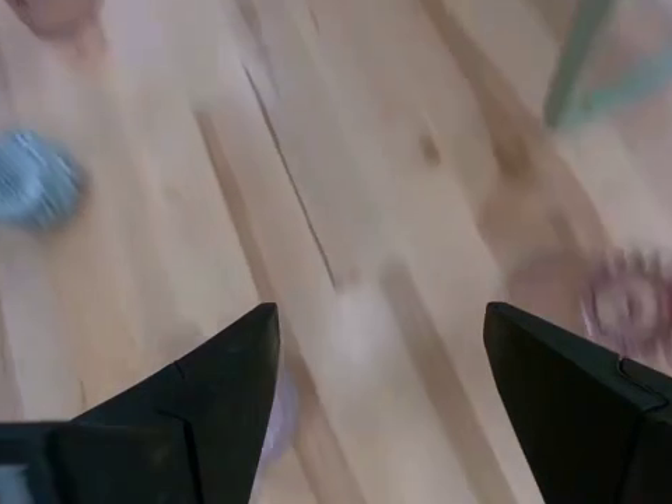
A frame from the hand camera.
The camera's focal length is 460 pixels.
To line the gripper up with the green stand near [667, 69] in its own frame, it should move 16.0 cm right and 6.3 cm up.
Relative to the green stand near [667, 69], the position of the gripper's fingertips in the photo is lower.
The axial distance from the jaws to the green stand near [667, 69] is 16.7 cm.
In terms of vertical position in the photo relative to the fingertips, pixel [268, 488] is further down.
